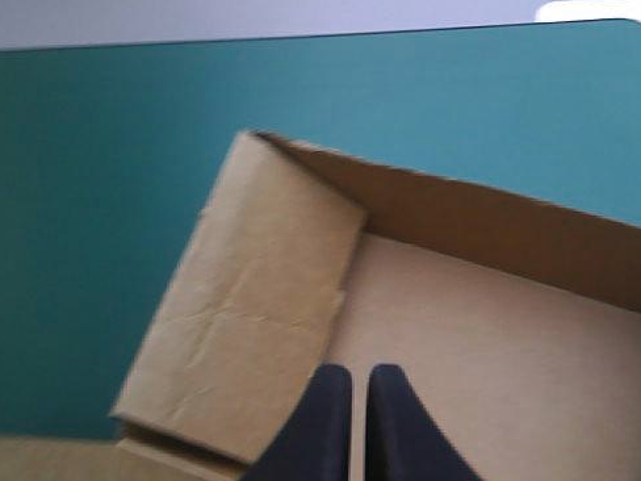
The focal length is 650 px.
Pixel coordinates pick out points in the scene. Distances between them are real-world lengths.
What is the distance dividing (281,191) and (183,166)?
0.148 meters

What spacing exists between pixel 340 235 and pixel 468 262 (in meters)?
0.096

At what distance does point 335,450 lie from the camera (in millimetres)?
89

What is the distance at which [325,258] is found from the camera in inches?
16.49

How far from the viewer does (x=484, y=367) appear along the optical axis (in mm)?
424

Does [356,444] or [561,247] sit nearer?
[356,444]

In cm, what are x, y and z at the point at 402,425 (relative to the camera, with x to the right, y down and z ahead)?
(1.2, 2.7, 9.4)

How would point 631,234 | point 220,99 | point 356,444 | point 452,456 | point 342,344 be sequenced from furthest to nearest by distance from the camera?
point 220,99 → point 342,344 → point 631,234 → point 356,444 → point 452,456

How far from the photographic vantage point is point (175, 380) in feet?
1.111

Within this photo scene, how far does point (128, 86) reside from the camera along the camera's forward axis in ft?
1.813

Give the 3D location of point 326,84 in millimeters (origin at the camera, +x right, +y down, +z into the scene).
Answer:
(5, -127, 532)

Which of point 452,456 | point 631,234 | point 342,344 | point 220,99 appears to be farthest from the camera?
point 220,99

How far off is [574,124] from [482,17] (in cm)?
12.4

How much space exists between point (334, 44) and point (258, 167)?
0.208 meters

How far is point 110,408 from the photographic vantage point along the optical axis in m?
0.443

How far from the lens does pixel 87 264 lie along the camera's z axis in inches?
19.21

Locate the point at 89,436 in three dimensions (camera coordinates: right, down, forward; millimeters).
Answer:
(-150, 129, 435)

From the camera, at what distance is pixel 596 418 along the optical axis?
0.404m

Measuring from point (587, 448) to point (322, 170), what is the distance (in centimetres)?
23.9

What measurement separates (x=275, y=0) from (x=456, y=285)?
0.303 m

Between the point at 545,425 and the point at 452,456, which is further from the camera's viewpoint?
the point at 545,425

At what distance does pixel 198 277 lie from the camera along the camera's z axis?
35.6 centimetres

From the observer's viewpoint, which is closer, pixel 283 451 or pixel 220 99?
pixel 283 451
